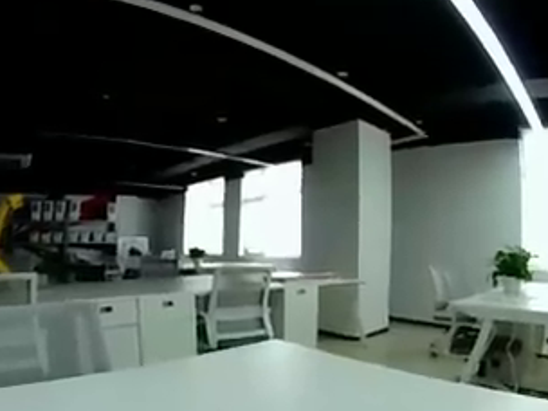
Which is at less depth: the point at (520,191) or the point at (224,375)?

the point at (224,375)

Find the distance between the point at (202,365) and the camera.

82 centimetres

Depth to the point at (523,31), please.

240 centimetres

